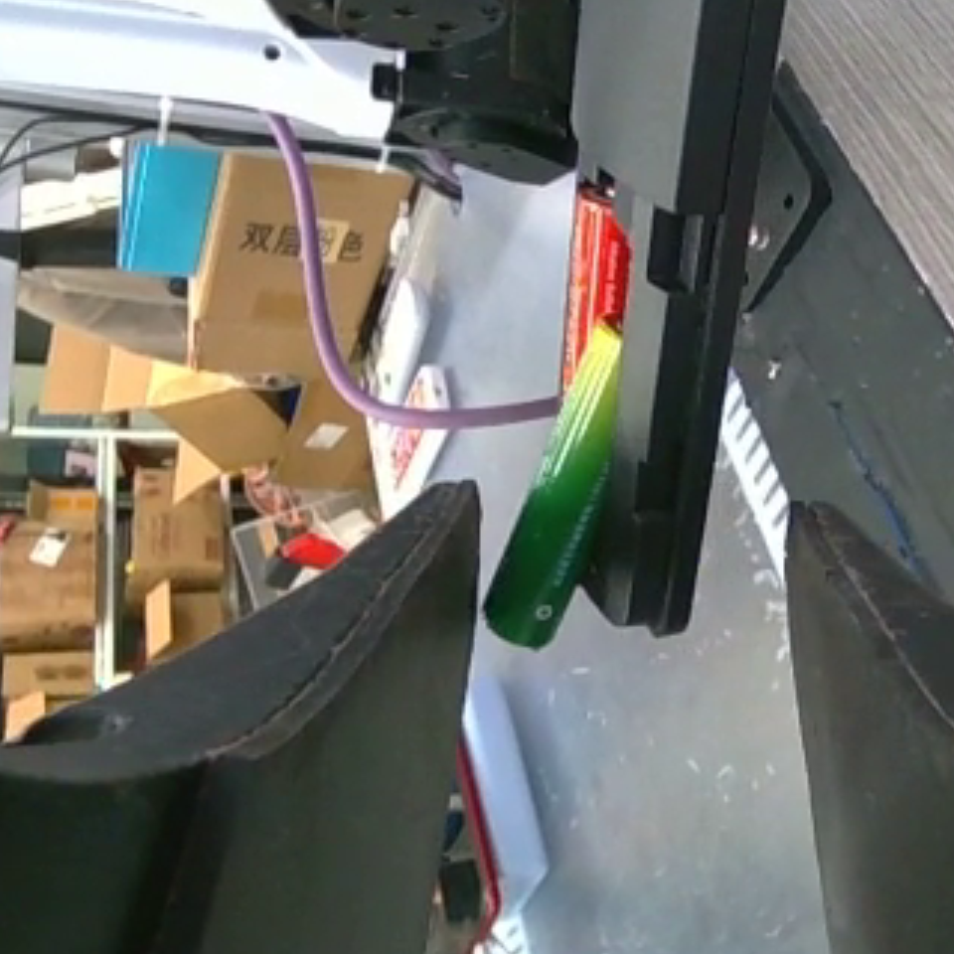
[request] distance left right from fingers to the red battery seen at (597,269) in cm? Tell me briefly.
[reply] 0.4 cm to the left, approximately.
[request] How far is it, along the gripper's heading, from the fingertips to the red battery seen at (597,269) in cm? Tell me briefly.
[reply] Something like 1.5 cm.
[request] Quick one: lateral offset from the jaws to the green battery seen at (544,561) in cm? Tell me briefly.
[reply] 1.0 cm to the left, roughly.
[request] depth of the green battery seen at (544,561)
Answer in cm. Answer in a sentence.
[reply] Its depth is about 13.7 cm.
